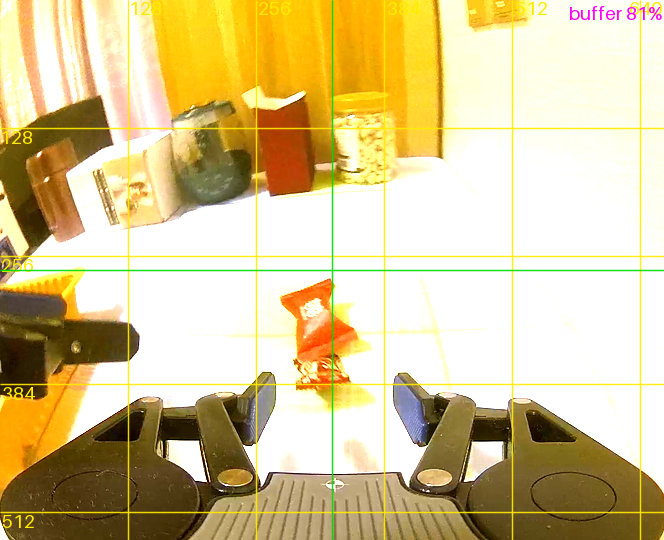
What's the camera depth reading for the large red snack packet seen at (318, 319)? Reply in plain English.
It's 252 mm away.

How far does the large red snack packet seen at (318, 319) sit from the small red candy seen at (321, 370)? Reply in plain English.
approx 52 mm

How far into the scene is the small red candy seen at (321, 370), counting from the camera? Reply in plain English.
I'd say 207 mm.

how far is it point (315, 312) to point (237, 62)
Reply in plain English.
The distance is about 500 mm.

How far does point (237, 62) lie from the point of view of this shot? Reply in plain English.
Roughly 507 mm.

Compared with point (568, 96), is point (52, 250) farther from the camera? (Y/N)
Y

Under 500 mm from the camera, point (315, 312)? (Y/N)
Y

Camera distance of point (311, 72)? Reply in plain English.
524 mm, roughly.

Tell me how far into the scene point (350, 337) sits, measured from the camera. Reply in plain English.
Depth: 243 mm.

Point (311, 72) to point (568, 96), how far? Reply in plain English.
It's about 442 mm.

